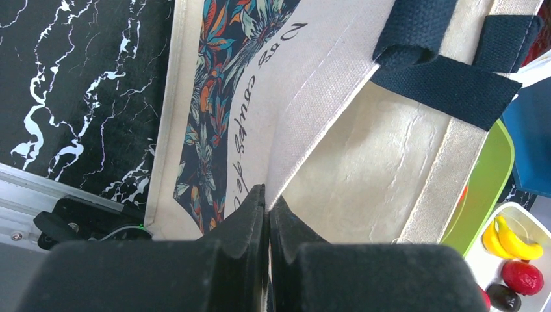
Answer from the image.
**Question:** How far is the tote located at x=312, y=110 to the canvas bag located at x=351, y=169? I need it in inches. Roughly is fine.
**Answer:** about 5 inches

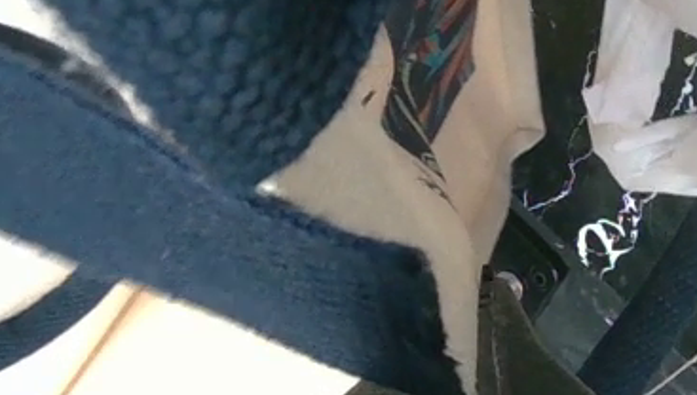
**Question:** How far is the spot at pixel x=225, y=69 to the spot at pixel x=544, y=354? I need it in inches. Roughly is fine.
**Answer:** about 2 inches

